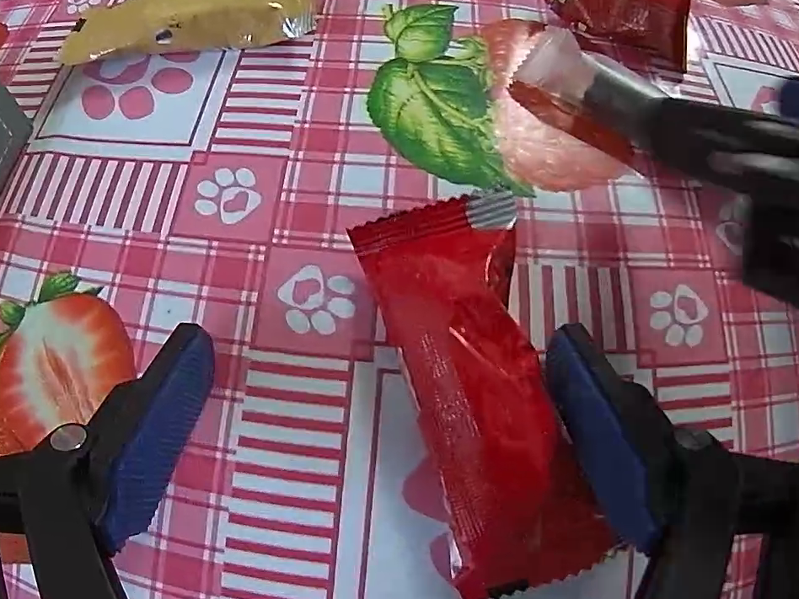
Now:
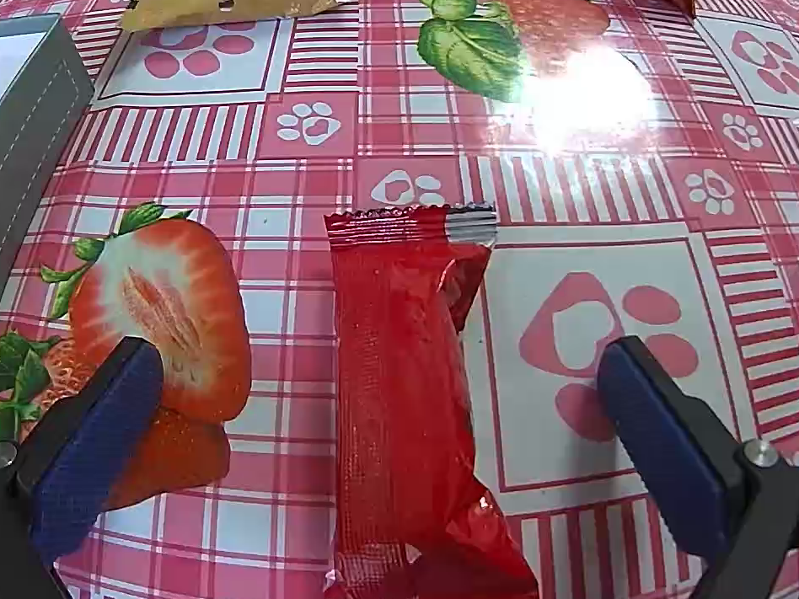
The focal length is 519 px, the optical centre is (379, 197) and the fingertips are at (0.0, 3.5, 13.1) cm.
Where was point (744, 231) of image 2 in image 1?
[707, 367]
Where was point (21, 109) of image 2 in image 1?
out of view
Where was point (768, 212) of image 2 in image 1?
[744, 341]
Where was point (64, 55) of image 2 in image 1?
out of view
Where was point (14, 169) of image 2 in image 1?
out of view
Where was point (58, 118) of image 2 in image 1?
out of view
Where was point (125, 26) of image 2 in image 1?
[64, 55]
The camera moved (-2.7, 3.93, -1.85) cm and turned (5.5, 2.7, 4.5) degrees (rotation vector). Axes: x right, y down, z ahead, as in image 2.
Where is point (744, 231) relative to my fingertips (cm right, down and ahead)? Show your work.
Match in image 1: (707, 367)
Lens distortion: too large to triangulate
Depth ≈ 13.3 cm
Right of the camera ≈ 11.4 cm
Down from the camera ≈ 1.1 cm
Offset = (right, down, depth) − fingertips = (11.4, 1.1, 13.3) − (0.0, 3.5, 13.1) = (11.4, -2.4, 0.2) cm
Between the fingers? no
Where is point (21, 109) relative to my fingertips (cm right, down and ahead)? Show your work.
Match in image 1: out of view, so can't triangulate
Depth ≈ 12.6 cm
Right of the camera ≈ -10.7 cm
Down from the camera ≈ -2.6 cm
Offset = (right, down, depth) − fingertips = (-10.7, -2.6, 12.6) − (0.0, 3.5, 13.1) = (-10.7, -6.1, -0.5) cm
Between the fingers? no
